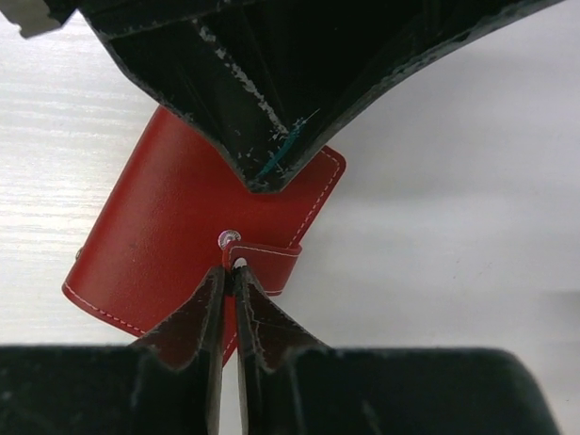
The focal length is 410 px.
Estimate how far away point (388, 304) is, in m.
0.200
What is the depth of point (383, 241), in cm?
19.2
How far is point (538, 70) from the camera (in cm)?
18.3
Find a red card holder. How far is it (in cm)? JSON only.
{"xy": [181, 200], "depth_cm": 15.5}
